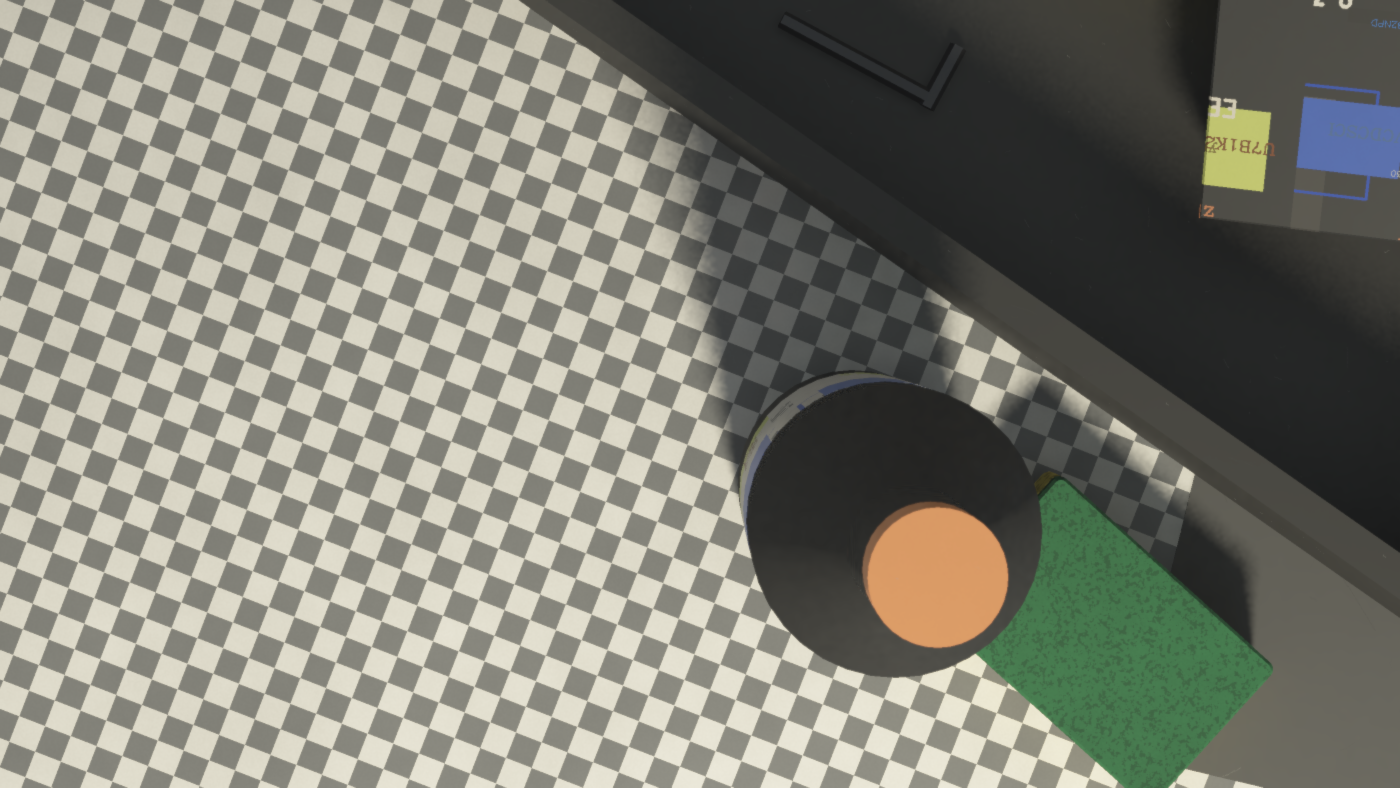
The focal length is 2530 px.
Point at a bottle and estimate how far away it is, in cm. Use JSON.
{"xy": [887, 522], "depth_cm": 55.0}
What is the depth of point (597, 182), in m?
0.84
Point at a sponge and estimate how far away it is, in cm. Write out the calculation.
Position in the image: (1121, 648)
Opposite edges: (1036, 708), (1163, 567)
Size in the image = √((1163 - 1036)² + (708 - 567)²) = 190 px
Actual size ≈ 6.1 cm
Distance from the camera = focal length · actual size / size in the image = 2530 · 6.1 / 190 = 81.2 cm
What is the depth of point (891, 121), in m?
0.83
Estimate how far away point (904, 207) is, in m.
0.76
